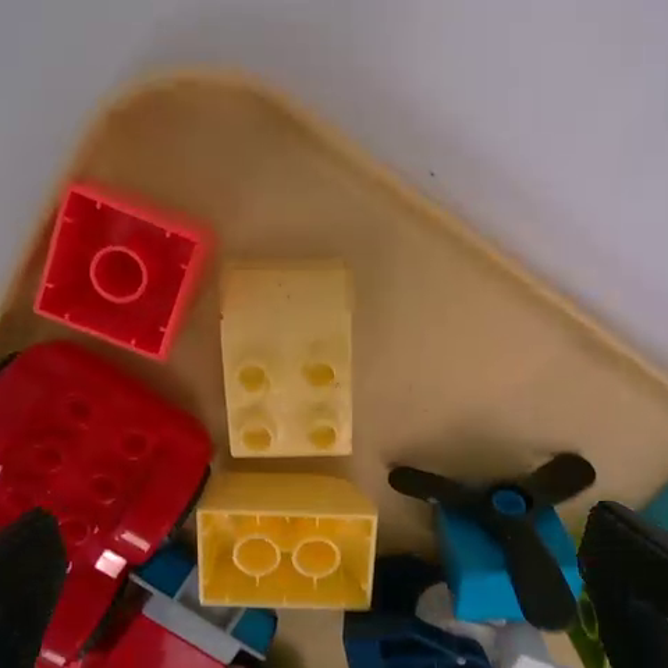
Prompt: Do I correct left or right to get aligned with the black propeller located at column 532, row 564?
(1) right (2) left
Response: (1) right

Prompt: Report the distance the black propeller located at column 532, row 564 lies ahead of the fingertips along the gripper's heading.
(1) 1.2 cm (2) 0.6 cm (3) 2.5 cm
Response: (3) 2.5 cm

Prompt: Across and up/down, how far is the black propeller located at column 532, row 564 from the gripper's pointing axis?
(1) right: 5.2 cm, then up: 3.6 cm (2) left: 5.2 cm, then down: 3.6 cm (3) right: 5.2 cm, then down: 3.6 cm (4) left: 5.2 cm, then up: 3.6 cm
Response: (3) right: 5.2 cm, then down: 3.6 cm

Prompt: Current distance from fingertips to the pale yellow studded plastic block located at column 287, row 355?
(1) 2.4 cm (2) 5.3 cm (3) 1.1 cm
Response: (2) 5.3 cm

